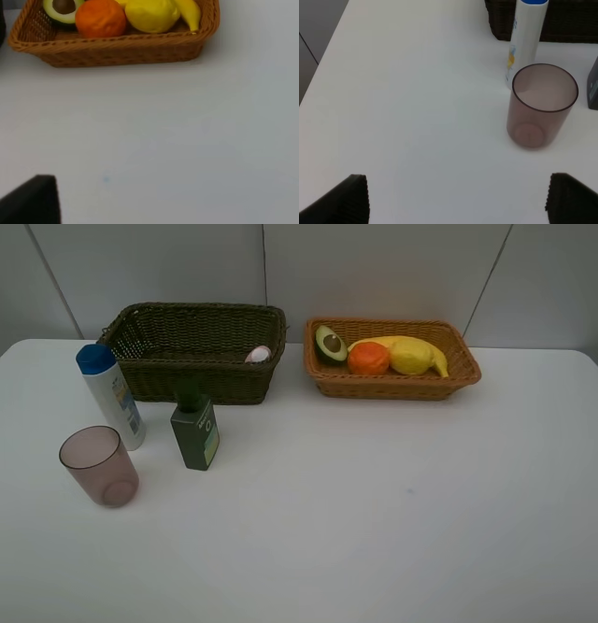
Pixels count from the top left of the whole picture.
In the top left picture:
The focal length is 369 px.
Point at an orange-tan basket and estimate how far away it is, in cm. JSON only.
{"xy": [123, 53], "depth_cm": 52.6}
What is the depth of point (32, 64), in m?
0.584
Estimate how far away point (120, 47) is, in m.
0.496
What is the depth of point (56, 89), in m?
0.540
